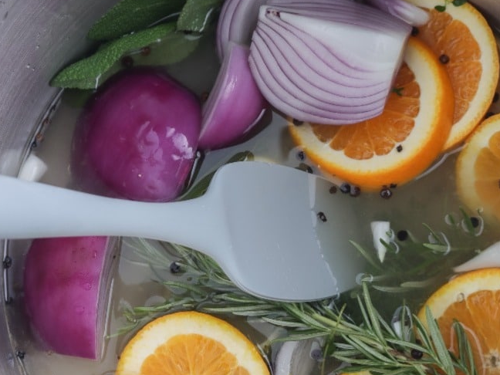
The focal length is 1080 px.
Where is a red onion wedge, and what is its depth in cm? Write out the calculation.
Location: (326, 58)
Opposite edges: (251, 46), (399, 65)
Span in pixels = sqrt((399 - 251)^2 + (65 - 46)^2) = 149 px
Real span ≈ 6.3 cm
Distance = focal length * real span / span in pixels = 1080 * 6.3 / 149 = 45.7 cm
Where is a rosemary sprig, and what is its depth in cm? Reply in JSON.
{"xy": [330, 326], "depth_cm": 45.5}
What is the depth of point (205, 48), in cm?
48.0
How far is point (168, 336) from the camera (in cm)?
45.8
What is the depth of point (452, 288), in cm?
45.4
